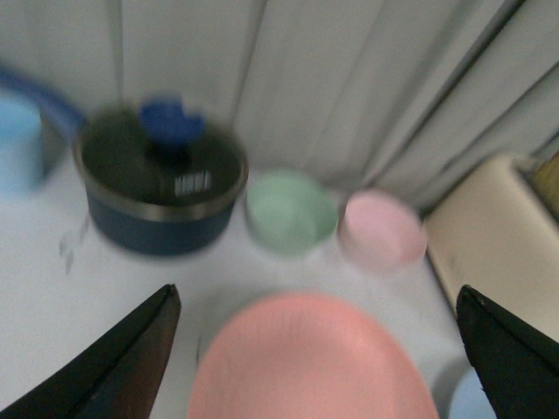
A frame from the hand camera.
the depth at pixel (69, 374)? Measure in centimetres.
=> About 6.6 centimetres.
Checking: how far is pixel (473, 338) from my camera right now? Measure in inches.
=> About 3.6 inches.
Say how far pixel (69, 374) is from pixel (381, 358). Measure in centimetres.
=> About 34.5 centimetres.
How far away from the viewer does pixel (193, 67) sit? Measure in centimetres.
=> About 36.7 centimetres.
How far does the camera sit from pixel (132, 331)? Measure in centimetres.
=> About 7.8 centimetres.
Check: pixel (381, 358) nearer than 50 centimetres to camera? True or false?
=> True.
